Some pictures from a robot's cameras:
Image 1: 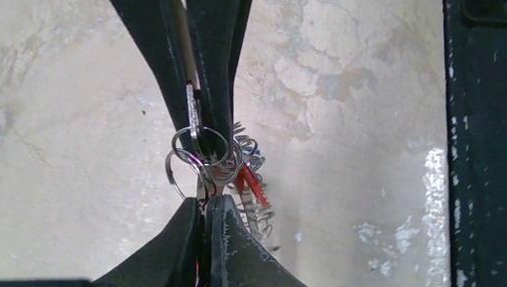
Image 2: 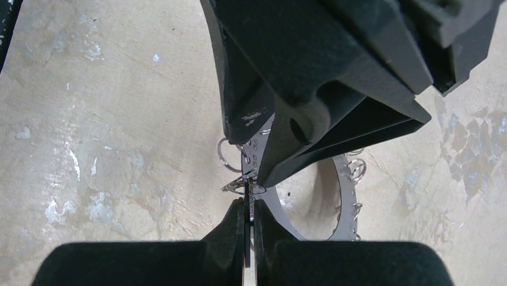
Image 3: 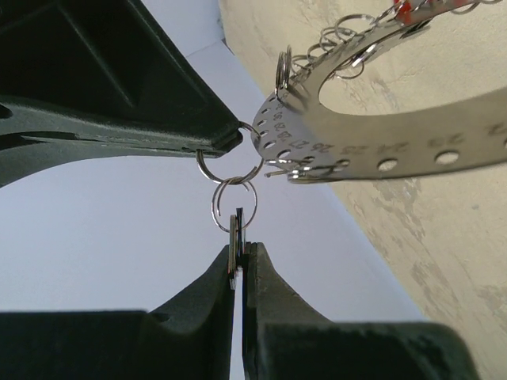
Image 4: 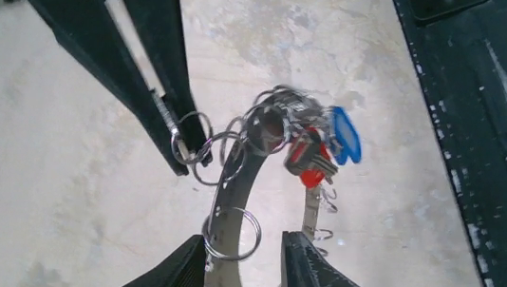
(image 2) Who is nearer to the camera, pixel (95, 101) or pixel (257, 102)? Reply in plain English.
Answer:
That would be pixel (257, 102).
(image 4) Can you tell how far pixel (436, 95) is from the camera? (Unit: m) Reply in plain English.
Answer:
Its depth is about 0.359 m.
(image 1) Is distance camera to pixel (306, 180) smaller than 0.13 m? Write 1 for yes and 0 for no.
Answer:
0
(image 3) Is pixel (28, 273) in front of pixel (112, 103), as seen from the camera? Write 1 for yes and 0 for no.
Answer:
0
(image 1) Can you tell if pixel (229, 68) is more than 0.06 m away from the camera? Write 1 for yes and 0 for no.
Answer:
1
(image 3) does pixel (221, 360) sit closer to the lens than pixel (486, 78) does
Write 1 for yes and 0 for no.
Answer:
1
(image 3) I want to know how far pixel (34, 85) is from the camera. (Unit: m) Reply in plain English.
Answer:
0.122 m or so.
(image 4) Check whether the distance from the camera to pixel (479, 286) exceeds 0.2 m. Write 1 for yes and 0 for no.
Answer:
1
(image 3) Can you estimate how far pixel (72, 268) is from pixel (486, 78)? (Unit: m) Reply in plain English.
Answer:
That's roughly 0.748 m.
